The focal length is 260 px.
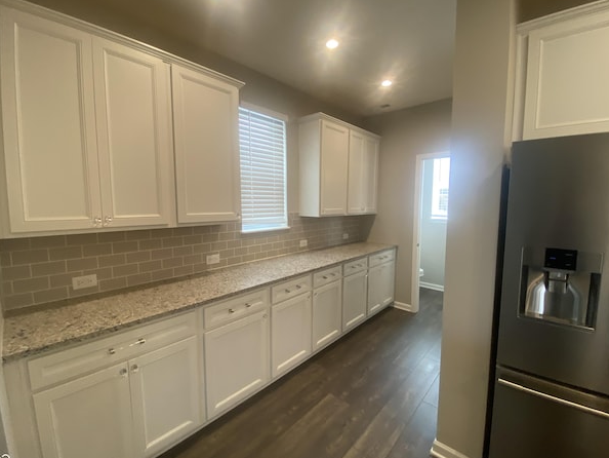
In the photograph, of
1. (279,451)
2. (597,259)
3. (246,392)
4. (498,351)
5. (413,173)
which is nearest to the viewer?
(597,259)

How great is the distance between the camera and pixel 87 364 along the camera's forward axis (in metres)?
1.33

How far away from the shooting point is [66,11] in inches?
64.4

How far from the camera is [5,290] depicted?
1.49m

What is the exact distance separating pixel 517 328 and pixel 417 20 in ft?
6.72

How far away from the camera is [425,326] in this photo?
338 centimetres

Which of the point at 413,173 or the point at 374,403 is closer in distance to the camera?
the point at 374,403

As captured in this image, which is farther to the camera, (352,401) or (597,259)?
(352,401)

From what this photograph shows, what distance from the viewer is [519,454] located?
1294 mm

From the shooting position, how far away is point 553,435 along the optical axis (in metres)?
1.21

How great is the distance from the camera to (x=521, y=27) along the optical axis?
1375mm

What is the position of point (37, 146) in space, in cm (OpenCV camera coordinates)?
(-134, -42, 135)

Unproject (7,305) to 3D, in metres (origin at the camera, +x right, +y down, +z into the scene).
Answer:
(-1.64, 0.42, 1.50)

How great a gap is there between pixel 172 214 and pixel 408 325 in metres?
3.07

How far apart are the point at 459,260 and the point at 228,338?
5.24 feet

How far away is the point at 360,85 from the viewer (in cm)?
290

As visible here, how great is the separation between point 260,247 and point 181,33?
1.95 m

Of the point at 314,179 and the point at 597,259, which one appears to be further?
the point at 314,179

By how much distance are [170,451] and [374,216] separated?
349 cm

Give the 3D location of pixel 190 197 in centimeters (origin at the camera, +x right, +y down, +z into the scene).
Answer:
(-83, -23, 194)

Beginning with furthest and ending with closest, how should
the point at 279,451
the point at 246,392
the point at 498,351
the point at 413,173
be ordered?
the point at 413,173, the point at 246,392, the point at 279,451, the point at 498,351

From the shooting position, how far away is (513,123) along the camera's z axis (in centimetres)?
144

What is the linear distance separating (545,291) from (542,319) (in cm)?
14
